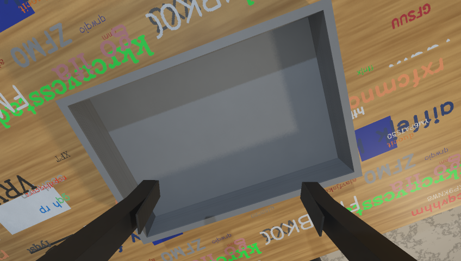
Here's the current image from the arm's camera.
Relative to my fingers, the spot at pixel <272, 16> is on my right.
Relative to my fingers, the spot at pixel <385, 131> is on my right.
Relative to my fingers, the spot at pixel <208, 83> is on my left.
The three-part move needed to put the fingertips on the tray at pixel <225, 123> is 5 millimetres to the left, 13 millimetres up and 95 millimetres forward.
